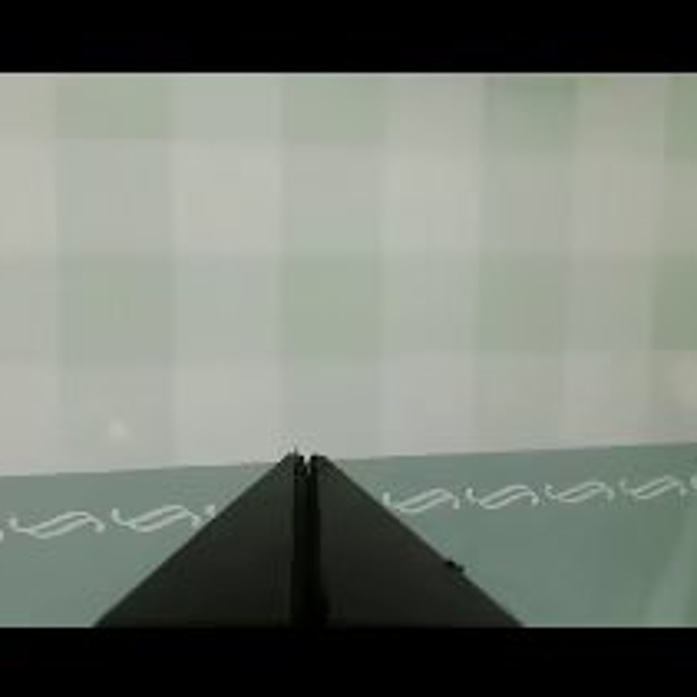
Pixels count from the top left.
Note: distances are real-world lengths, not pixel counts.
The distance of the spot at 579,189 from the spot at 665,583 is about 175 mm.
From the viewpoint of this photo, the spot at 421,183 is 307 mm away.
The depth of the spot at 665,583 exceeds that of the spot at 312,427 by 47 mm.
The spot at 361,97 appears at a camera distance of 298 mm.
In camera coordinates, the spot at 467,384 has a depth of 319 mm.
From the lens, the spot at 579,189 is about 324 mm away.
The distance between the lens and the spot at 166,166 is 282 mm.
